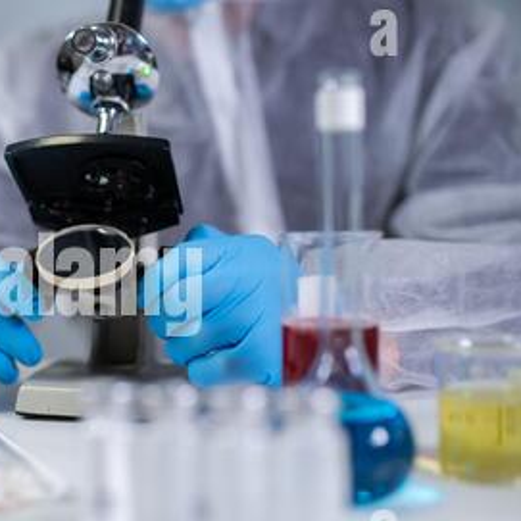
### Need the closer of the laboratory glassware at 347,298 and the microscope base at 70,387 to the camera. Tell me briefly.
The laboratory glassware, I think.

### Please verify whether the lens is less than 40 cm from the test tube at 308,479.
no

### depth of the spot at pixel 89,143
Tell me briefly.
Around 76.7 cm.

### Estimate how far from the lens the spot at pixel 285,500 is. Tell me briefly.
56.6 cm or so.

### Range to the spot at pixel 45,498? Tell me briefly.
Depth: 64.6 cm.

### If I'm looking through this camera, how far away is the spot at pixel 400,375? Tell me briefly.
It's 89.3 cm away.

